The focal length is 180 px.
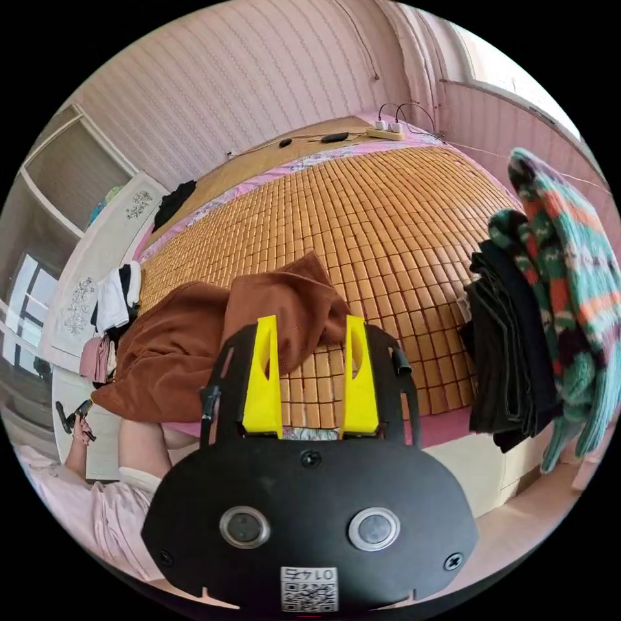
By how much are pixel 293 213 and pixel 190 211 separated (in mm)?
916

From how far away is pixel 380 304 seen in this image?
0.989ft

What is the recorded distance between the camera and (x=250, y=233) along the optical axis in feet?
1.685

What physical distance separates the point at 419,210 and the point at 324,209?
0.820 ft

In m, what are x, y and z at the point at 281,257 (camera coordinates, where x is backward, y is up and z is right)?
(-0.420, 0.147, -0.076)

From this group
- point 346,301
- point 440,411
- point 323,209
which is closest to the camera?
point 440,411

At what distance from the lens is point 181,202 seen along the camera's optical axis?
3.523 ft

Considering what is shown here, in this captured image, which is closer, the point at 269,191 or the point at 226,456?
the point at 226,456

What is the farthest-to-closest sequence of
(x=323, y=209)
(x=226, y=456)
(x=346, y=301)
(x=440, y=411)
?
(x=323, y=209)
(x=346, y=301)
(x=440, y=411)
(x=226, y=456)

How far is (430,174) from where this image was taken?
39.6 centimetres

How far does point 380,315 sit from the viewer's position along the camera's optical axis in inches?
11.60

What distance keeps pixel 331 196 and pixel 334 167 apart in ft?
0.699

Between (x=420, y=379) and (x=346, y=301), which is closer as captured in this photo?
(x=420, y=379)

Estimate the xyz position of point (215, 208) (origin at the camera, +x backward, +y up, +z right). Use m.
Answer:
(-0.730, 0.546, -0.486)

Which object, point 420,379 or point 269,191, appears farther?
point 269,191

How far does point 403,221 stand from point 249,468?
18.43 inches

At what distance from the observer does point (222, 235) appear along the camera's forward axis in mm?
573

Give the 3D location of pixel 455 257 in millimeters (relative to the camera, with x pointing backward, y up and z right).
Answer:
(-283, 120, 281)

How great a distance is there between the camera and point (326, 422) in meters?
0.261

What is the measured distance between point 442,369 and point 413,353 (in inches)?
2.10

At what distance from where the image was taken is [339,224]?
0.406 meters

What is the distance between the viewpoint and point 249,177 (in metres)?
0.761

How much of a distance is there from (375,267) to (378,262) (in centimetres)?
1.3
